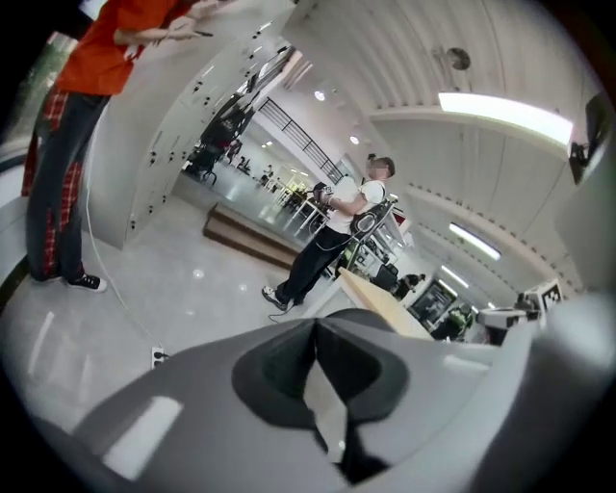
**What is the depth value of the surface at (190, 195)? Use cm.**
151.5 centimeters.

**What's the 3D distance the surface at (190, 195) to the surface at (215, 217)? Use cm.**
50.4 centimeters.

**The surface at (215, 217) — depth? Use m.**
1.579 meters.

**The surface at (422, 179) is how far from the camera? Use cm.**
239.6 centimeters.

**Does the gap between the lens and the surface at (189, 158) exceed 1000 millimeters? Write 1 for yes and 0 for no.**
1

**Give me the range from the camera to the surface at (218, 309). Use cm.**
85.0 centimeters.

